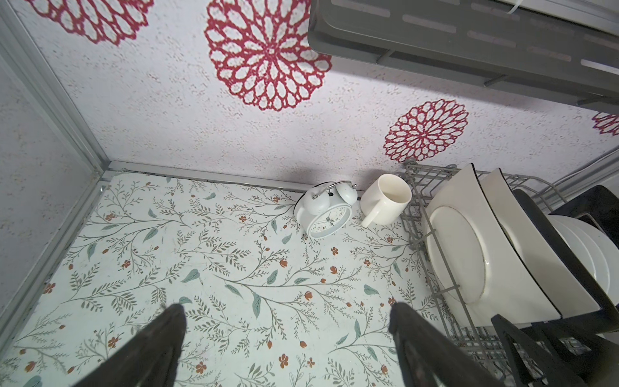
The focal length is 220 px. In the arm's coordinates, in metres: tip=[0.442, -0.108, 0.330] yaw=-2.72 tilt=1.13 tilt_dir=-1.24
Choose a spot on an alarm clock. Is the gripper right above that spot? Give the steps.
Alarm clock: at (323, 208)
Spot straight below the gripper: (261, 353)
Error right in the picture ~ 0.083 m
Error up in the picture ~ 0.184 m
Picture right, in the arm's axes = (cos(yaw), sin(yaw)) = (cos(-2.72), sin(-2.72)) = (-0.912, -0.409)
Picture up, in the arm's axes = (-sin(yaw), cos(yaw)) = (0.409, -0.912)
Move = error right * picture right + error up * picture up = 0.083 * (-0.912, -0.409) + 0.184 * (0.409, -0.912) = (0.000, -0.202) m
New position = tip + move = (0.442, -0.108) + (0.000, -0.202) = (0.442, -0.310) m
Distance to move = sqrt(0.000**2 + (-0.202)**2) = 0.202 m
Lined up (within 0.02 m)? 0.202 >= 0.02, so no
